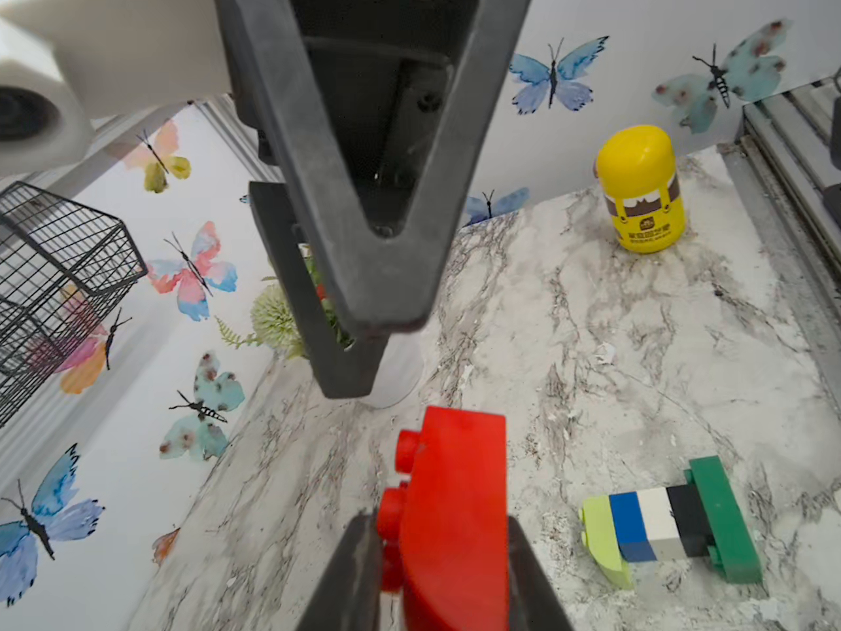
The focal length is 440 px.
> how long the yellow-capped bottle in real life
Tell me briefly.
End to end, the yellow-capped bottle spans about 129 millimetres.
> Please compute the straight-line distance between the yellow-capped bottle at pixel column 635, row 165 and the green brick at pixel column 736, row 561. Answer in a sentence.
The distance from the yellow-capped bottle at pixel column 635, row 165 to the green brick at pixel column 736, row 561 is 326 millimetres.
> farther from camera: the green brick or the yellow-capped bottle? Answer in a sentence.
Out of the green brick and the yellow-capped bottle, the one further from the camera is the yellow-capped bottle.
